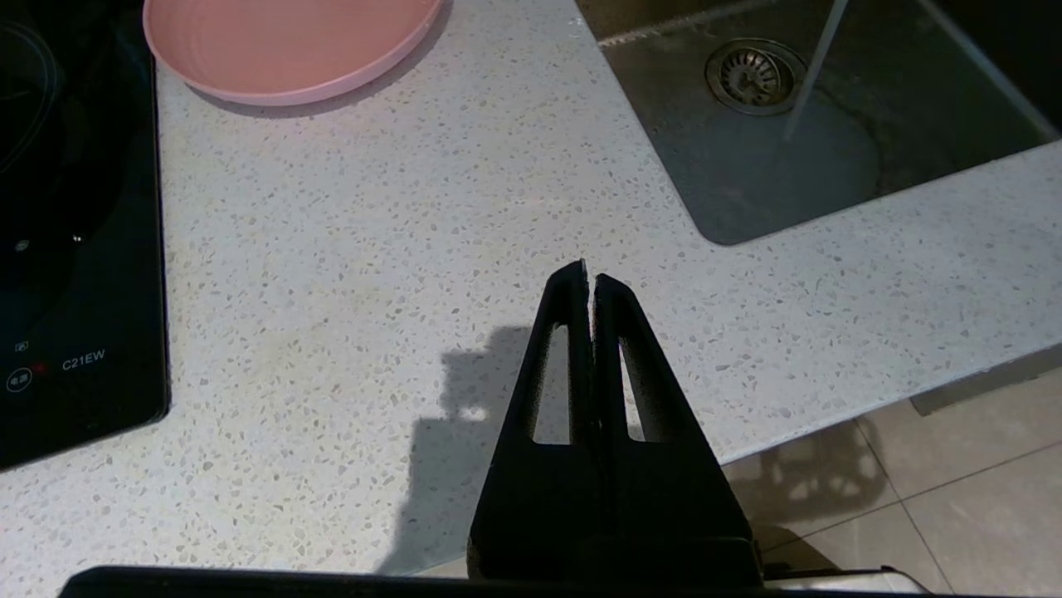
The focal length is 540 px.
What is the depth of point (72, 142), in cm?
33.2
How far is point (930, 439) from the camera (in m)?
1.025
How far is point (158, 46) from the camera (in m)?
0.323
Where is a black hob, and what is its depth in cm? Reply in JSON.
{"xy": [75, 208], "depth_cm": 31.2}
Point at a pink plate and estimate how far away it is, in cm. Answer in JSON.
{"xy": [286, 41], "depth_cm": 36.3}
